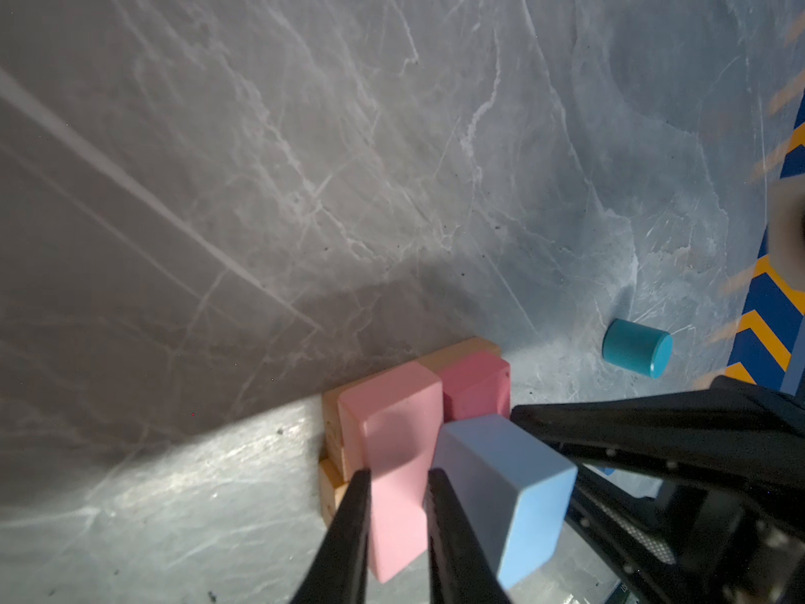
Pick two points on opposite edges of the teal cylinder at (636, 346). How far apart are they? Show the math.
True size: about 2.8 cm
Edge pixels: (629, 369), (644, 326)
Size in the image = sqrt((644 - 629)^2 + (369 - 326)^2) = 46 px
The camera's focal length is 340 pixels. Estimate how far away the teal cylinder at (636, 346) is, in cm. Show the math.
Depth = focal length * true size / size in the image = 340 * 2.8 / 46 = 20.7 cm
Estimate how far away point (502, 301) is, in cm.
16.0
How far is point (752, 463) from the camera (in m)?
0.09
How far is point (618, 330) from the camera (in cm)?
22.8
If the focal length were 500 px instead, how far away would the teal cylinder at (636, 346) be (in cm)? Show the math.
Depth = focal length * true size / size in the image = 500 * 2.8 / 46 = 30.4 cm
